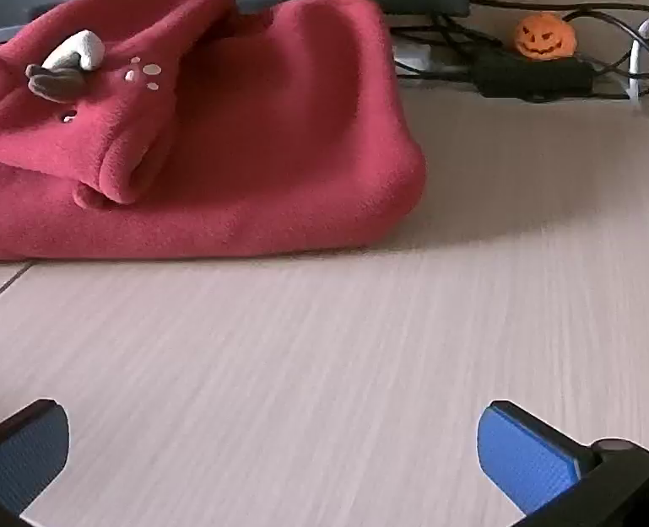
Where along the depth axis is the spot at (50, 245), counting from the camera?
0.348 m
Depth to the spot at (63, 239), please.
0.345 m
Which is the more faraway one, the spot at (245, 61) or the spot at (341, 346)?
The spot at (245, 61)
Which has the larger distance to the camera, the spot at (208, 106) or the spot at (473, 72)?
The spot at (473, 72)
